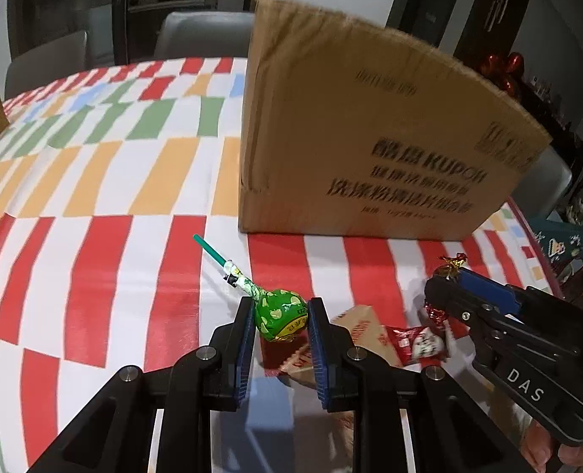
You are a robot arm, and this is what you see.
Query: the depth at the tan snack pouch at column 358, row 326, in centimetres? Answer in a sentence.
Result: The estimated depth of the tan snack pouch at column 358, row 326 from the camera is 13.8 cm.
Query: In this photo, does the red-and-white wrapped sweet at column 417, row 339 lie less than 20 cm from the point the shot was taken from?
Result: Yes.
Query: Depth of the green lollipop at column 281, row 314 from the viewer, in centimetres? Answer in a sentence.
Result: The green lollipop at column 281, row 314 lies at roughly 10.7 cm from the camera.
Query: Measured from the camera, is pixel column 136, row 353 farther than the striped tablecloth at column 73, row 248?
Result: No.
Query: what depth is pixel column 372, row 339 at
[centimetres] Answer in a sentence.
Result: The distance from the camera to pixel column 372, row 339 comes out to 12.8 cm.
